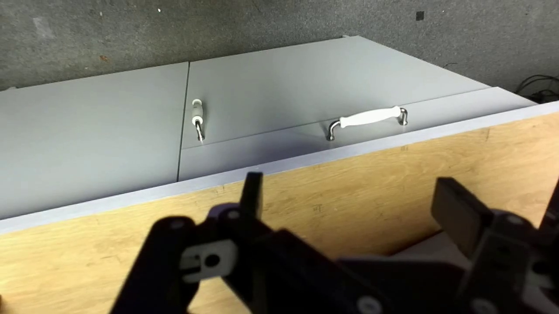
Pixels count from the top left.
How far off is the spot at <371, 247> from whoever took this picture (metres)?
0.491 m
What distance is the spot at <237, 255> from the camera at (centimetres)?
10.4 cm
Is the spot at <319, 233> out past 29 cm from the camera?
yep
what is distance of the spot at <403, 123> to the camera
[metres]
0.498 m
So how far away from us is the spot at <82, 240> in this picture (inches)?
14.4 in
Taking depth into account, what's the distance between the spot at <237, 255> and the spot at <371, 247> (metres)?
0.429 m
